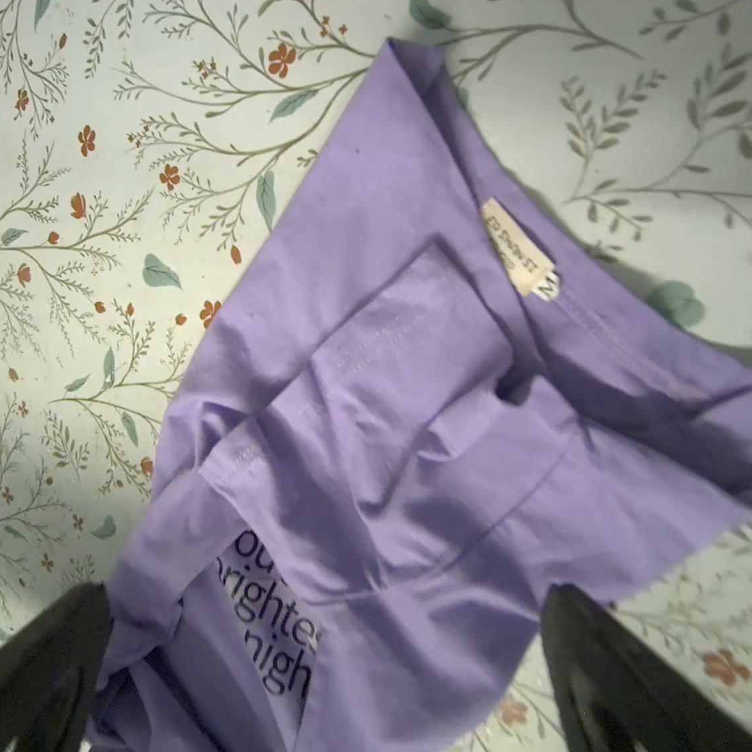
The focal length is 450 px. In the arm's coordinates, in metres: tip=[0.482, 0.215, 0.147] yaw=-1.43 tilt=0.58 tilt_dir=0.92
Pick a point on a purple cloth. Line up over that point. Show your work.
Purple cloth: pixel (458, 443)
Going straight down, the gripper lands at: (439, 446)
Offset right in the image ~ 0.008 m
Offset up in the image ~ 0.003 m
Image right, in the arm's axes = (cos(yaw), sin(yaw)) = (cos(-1.43), sin(-1.43)) = (0.140, -0.990)
Image up, in the arm's axes = (-sin(yaw), cos(yaw)) = (0.990, 0.140)
Move = offset right * image right + offset up * image up = 0.008 * (0.140, -0.990) + 0.003 * (0.990, 0.140) = (0.004, -0.007) m
New position = tip + move = (0.482, 0.215) + (0.004, -0.007) = (0.486, 0.208) m
Distance to move = sqrt(0.004**2 + (-0.007)**2) = 0.008 m
Lined up to begin with (within 0.02 m)? 0.008 < 0.02, so yes
